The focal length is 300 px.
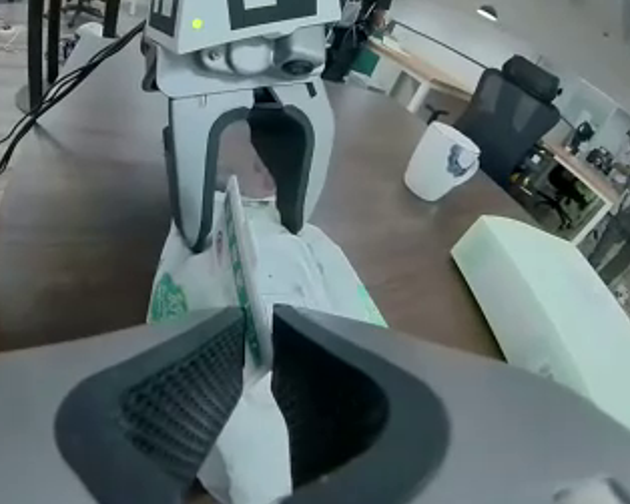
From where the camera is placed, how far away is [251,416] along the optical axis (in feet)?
0.445

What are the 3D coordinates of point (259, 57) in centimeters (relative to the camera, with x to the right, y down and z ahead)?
(-2.7, -10.1, 13.5)

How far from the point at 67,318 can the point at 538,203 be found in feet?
14.638

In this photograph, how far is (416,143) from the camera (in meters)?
0.602

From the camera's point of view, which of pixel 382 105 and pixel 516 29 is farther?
pixel 516 29

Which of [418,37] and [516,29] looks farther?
[516,29]

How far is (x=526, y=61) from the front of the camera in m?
1.467

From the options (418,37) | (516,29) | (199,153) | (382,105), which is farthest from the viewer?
(516,29)

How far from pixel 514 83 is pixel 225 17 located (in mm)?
2108

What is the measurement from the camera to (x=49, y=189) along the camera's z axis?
179 mm

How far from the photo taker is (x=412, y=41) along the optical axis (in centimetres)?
286.5

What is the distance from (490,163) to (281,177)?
1.872 m

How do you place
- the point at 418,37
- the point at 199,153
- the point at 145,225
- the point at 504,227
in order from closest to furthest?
the point at 199,153, the point at 145,225, the point at 504,227, the point at 418,37

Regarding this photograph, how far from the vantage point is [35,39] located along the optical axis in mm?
814

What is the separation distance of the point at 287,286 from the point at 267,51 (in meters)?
0.136

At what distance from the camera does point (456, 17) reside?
150.72 inches

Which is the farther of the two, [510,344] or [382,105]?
[382,105]

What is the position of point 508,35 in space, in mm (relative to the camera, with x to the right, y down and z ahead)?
(3069, -2945, 3482)

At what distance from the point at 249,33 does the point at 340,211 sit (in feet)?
0.761

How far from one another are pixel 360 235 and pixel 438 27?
18.412 ft

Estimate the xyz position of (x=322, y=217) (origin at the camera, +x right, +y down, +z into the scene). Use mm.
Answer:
(7, -34, 308)

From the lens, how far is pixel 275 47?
0.135 metres

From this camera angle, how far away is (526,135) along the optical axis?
154.5cm
